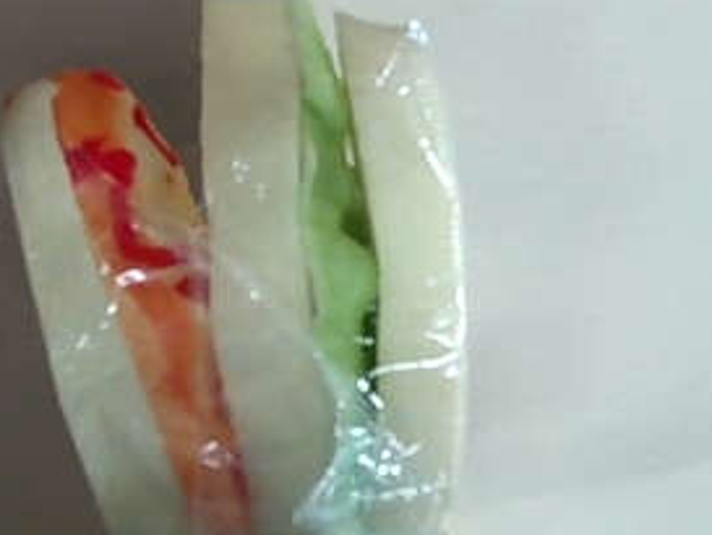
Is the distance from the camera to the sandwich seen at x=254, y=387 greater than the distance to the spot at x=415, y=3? nope
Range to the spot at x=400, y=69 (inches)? It's 5.3 inches away.
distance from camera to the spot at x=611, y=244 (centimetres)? Close to 24.0 centimetres.
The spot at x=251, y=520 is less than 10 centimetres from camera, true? nope
